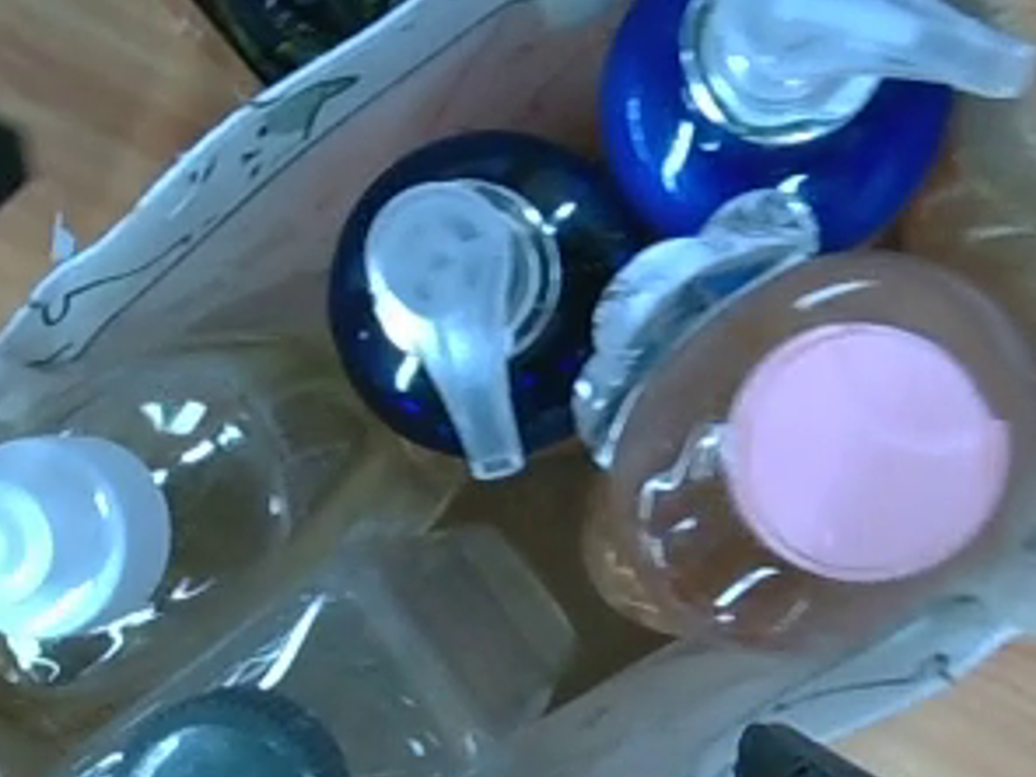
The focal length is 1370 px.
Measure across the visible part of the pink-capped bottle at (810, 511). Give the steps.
True size ~ 5.6 cm
Opposite edges: (810, 260), (810, 649)
Size in the image = 649 - 260 = 389 px
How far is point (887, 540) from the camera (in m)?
0.155
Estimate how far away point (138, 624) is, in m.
0.227
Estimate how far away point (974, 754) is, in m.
0.348
